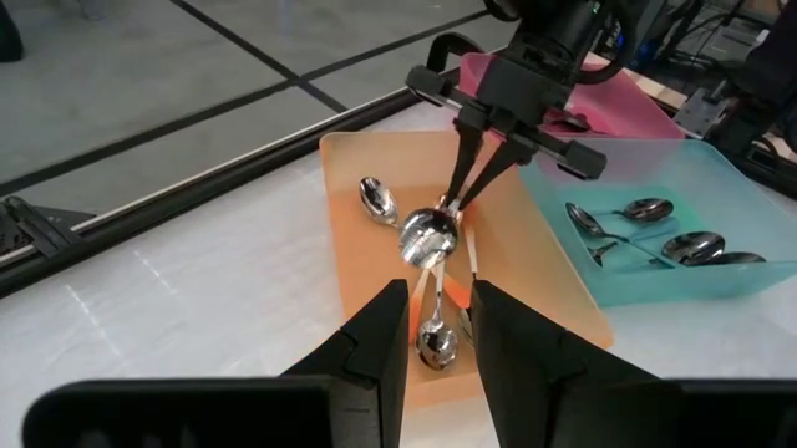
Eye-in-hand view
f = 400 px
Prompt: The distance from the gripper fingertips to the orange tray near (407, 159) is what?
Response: Something like 326 mm.

